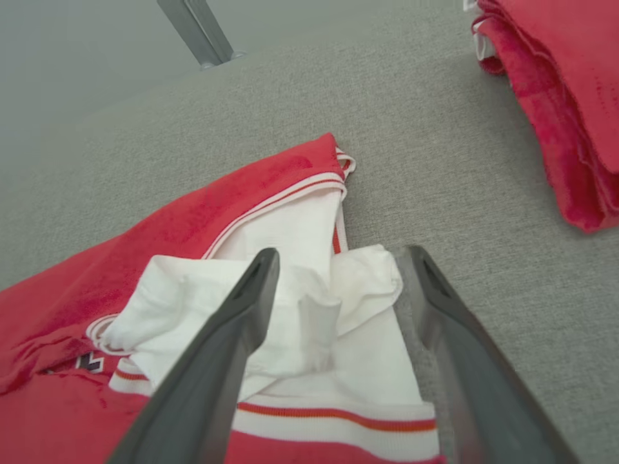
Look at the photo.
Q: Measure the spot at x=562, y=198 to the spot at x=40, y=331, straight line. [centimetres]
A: about 29.8 centimetres
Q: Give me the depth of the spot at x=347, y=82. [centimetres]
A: about 24.7 centimetres
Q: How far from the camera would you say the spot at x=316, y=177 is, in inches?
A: about 6.8 inches
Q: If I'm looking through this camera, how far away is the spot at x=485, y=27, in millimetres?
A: about 163 millimetres
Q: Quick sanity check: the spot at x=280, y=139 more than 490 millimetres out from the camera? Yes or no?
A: no
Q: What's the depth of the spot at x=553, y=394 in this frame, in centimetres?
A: about 12.3 centimetres
